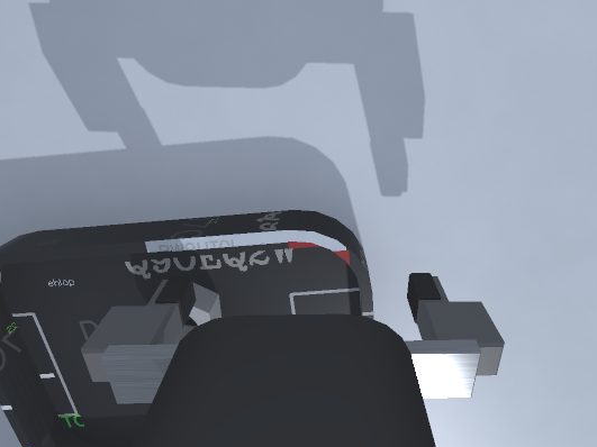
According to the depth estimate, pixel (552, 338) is 204 mm from the camera.
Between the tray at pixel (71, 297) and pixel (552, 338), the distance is 251 mm.
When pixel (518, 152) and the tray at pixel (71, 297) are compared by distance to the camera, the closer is pixel (518, 152).
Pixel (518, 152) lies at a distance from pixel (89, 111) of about 187 mm.
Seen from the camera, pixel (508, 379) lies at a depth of 216 mm.
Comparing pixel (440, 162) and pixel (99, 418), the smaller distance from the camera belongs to pixel (440, 162).
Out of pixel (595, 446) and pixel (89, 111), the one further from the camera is pixel (595, 446).
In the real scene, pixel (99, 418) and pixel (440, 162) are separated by 236 mm, point to point.
